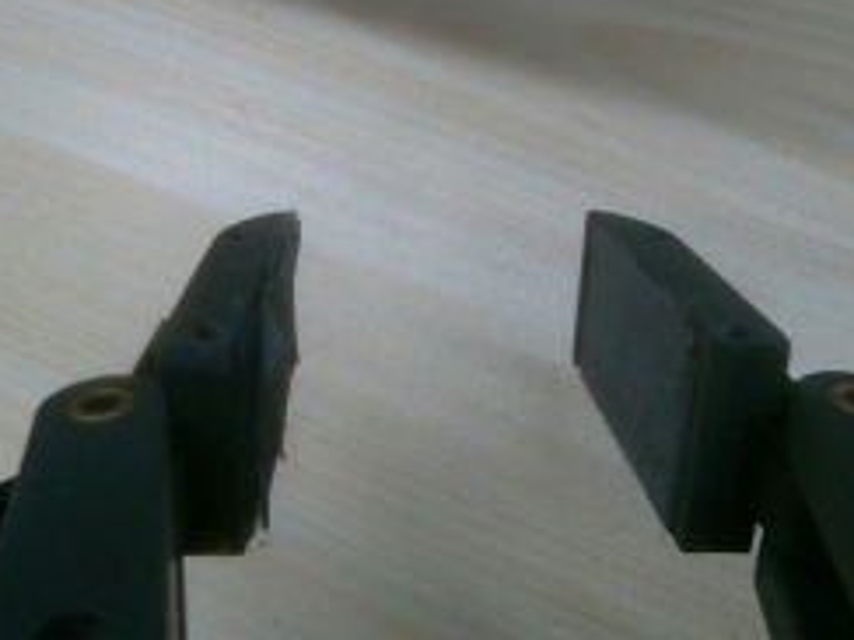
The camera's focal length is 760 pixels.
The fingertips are 34 mm off the table.
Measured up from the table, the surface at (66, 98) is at 0 mm.
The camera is 142 mm above the table.
